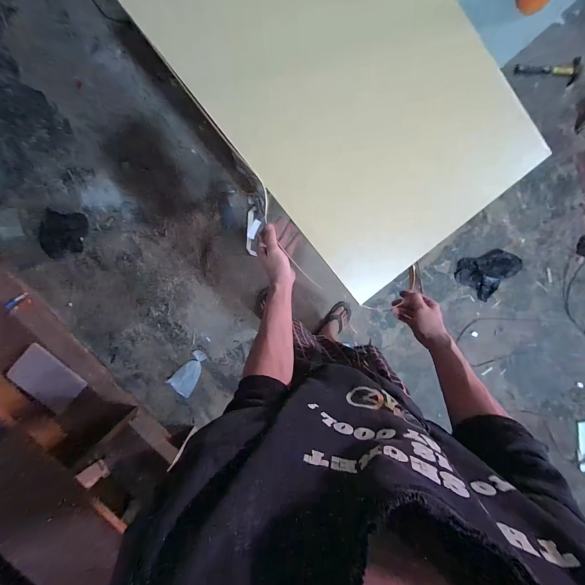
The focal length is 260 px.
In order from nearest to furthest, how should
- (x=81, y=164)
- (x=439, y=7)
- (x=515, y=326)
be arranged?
(x=439, y=7), (x=81, y=164), (x=515, y=326)

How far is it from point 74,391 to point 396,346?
5.893ft

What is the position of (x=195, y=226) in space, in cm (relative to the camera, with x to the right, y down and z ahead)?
(-51.1, -34.9, 138.1)

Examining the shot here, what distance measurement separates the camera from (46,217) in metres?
1.259

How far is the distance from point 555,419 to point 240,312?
6.160 ft

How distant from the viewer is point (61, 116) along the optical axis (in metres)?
1.199

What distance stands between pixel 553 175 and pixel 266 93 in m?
1.669

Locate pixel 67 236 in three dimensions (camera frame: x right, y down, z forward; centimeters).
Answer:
(-112.1, -28.1, 131.0)

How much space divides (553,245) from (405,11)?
154.1 cm

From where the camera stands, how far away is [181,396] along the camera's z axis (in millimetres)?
1451

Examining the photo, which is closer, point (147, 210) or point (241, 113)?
point (241, 113)

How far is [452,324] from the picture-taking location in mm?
1459

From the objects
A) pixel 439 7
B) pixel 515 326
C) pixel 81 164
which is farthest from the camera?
pixel 515 326

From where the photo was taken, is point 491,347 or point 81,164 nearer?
point 81,164

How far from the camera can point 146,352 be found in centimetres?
146.2

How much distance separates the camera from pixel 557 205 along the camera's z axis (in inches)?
55.42

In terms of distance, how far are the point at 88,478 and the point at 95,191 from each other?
1.466 m

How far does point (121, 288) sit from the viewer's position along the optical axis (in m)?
1.409

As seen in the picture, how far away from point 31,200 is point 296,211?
1362mm

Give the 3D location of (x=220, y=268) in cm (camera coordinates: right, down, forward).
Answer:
(-37.8, -12.8, 138.1)

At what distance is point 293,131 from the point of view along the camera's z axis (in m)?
0.583

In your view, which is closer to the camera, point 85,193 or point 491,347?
point 85,193

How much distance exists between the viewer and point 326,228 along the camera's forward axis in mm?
642
